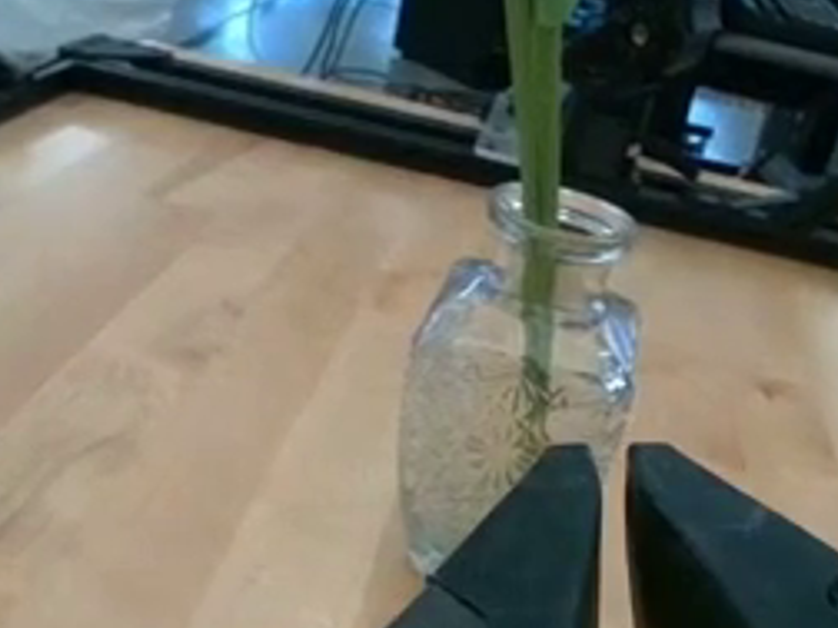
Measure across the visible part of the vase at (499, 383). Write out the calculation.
Real size ≈ 6.9 cm
Opposite edges: (406, 369), (630, 403)
Size in pixels = √((630 − 406)² + (403 − 369)²) = 227 px
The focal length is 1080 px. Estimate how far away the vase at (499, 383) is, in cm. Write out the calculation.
Depth = focal length × real size ÷ size in pixels = 1080 × 6.9 ÷ 227 = 32.8 cm
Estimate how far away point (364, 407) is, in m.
0.454
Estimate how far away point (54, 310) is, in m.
0.470
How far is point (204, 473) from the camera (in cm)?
38.6
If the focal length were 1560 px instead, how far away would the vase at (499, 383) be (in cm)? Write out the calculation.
Depth = focal length × real size ÷ size in pixels = 1560 × 6.9 ÷ 227 = 47.4 cm
